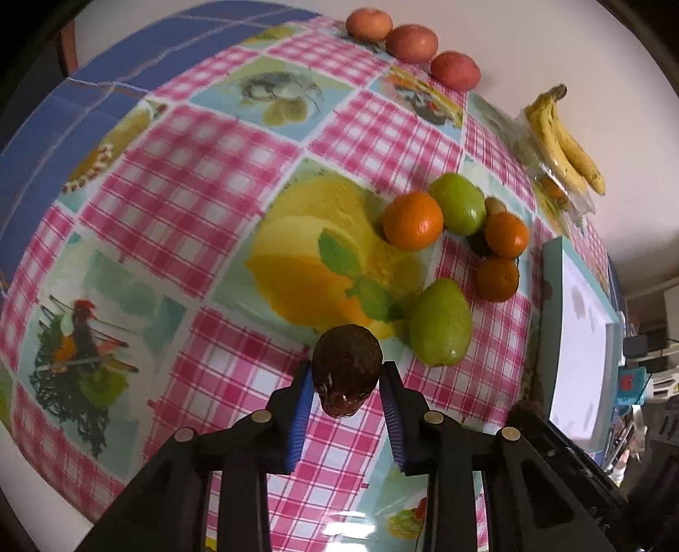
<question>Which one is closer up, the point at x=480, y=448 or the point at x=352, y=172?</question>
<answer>point at x=480, y=448</answer>
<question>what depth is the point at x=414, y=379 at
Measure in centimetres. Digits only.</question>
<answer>15.6</answer>
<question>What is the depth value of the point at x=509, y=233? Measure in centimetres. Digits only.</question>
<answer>15.5</answer>
